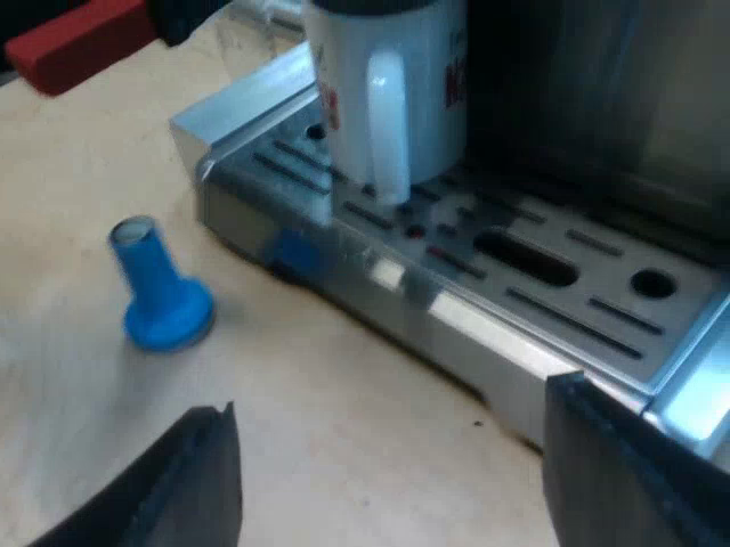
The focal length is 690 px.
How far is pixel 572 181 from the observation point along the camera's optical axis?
0.366 meters

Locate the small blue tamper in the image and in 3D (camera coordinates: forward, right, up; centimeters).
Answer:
[160, 296], at (38.1, -11.7, -0.6)

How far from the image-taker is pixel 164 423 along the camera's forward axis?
1.180 ft

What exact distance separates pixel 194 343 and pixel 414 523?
6.53 inches

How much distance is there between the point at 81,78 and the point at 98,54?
0.40 inches

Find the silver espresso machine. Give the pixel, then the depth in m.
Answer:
[639, 114], 0.335 m

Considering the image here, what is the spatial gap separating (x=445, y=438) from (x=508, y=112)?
0.605 feet

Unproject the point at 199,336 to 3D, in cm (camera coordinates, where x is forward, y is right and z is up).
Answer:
(39.5, -10.0, -2.9)

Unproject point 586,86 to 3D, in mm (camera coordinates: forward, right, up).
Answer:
(346, 104, 99)

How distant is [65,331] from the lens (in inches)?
16.37

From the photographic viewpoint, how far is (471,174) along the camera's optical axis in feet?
1.250

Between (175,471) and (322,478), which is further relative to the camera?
(322,478)

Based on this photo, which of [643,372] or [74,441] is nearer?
[643,372]

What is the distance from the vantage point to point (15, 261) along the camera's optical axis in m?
0.469

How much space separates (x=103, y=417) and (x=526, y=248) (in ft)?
0.767

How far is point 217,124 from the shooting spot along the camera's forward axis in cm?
45.9

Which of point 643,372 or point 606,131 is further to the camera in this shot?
point 606,131

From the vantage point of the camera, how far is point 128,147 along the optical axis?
0.553 metres

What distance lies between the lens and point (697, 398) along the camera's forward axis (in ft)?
0.883
